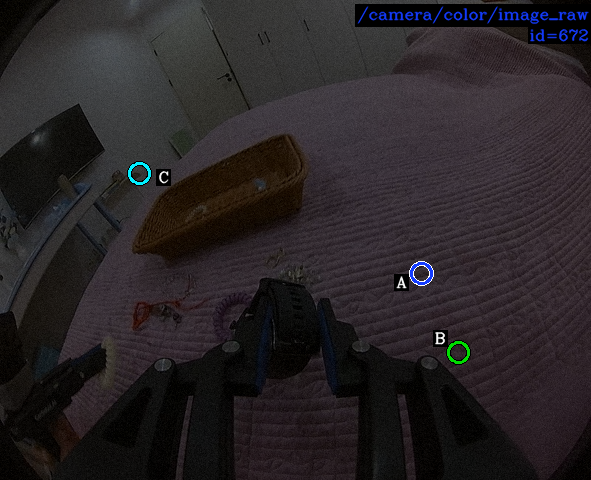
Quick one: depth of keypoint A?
It's 180 millimeters away.
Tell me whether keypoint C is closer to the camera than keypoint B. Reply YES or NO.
NO
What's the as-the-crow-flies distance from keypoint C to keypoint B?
Approximately 2240 millimeters.
